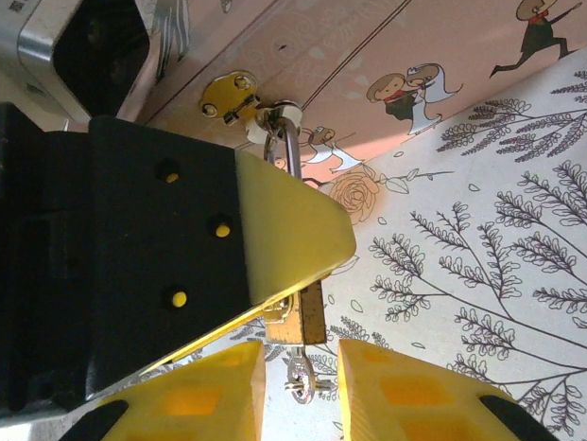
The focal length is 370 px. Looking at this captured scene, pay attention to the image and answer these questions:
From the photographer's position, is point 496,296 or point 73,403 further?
point 496,296

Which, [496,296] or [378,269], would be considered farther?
[378,269]

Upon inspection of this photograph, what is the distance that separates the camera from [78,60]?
11.0cm

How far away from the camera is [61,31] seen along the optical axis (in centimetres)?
10.1

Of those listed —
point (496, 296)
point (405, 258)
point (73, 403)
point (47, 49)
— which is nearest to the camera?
point (73, 403)

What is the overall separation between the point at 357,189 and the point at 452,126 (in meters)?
0.05

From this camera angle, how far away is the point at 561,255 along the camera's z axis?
0.11 m

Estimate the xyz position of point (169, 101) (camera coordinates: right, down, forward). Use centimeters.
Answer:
(-4.1, -4.0, 12.3)

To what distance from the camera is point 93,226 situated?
0.264 ft

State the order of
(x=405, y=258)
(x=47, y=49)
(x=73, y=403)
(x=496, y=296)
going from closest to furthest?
(x=73, y=403), (x=47, y=49), (x=496, y=296), (x=405, y=258)

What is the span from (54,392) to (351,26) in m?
0.12

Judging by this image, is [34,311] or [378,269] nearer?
[34,311]

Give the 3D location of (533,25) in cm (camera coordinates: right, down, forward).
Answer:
(7.4, -6.0, 11.1)

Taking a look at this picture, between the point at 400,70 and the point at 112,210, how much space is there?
0.10 m

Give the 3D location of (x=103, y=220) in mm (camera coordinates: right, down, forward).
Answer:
(-41, 0, 80)

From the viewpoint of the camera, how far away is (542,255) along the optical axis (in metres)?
0.11

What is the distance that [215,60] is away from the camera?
10.9 cm

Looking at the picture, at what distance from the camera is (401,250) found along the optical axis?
14.6 centimetres

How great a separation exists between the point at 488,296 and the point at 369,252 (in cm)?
4.9

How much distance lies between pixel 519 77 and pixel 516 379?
0.337ft

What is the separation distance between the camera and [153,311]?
2.98 inches

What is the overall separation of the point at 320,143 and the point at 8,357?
120 millimetres

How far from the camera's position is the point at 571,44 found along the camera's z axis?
0.12 m
